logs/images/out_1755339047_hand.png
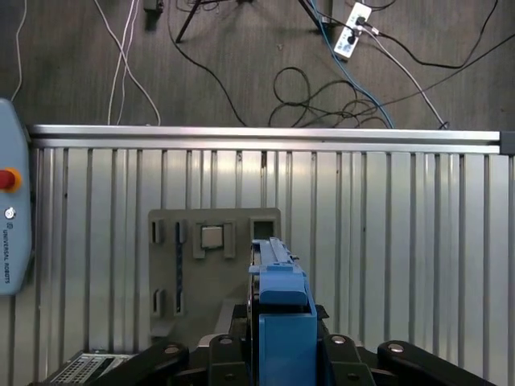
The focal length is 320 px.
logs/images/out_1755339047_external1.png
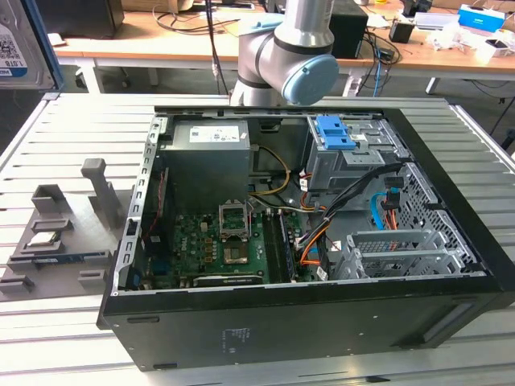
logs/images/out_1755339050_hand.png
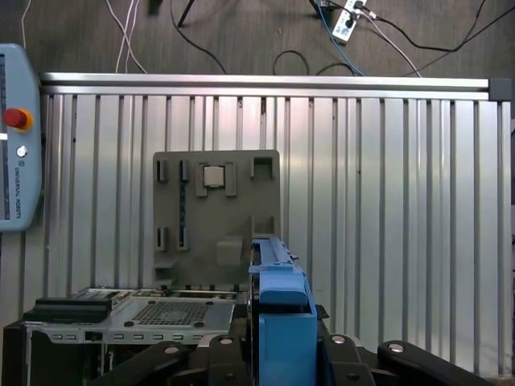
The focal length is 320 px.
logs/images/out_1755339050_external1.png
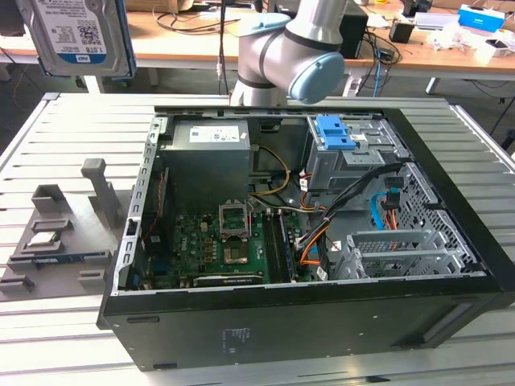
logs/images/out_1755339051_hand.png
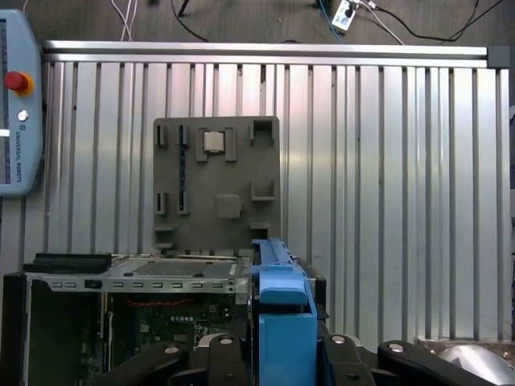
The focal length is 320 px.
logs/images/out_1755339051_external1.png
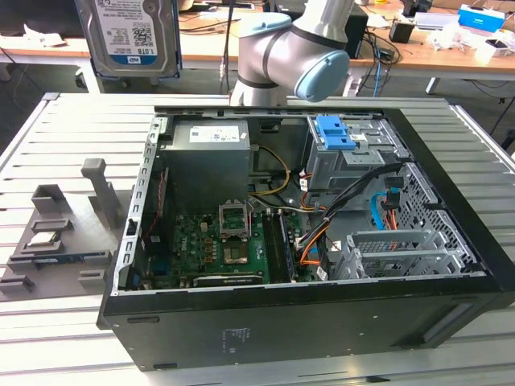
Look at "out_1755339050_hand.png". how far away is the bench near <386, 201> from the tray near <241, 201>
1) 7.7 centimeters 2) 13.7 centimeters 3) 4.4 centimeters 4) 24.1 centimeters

4

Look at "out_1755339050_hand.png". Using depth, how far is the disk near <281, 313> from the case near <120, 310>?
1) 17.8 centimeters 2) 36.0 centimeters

2

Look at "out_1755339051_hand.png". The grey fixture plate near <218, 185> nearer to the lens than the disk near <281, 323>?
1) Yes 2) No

2

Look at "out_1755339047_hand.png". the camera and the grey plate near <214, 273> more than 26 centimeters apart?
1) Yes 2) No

1

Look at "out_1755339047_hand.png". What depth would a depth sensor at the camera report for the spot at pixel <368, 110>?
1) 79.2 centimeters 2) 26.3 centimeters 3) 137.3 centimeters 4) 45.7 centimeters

3

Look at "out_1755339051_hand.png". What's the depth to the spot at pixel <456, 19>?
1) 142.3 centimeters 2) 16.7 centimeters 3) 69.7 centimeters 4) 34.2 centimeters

1

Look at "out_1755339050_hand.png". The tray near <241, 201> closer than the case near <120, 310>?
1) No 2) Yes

1

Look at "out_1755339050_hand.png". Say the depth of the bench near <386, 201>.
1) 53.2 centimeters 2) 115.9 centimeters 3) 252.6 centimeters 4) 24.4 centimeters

1

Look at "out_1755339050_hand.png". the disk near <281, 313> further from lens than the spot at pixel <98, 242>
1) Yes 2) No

2

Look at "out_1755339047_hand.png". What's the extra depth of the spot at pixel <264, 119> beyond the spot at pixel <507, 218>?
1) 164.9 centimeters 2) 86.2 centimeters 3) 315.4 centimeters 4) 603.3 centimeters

2

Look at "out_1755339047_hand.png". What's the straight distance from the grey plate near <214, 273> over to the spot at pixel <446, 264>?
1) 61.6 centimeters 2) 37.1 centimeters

2

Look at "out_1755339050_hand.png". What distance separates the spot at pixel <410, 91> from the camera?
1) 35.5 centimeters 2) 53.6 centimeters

2

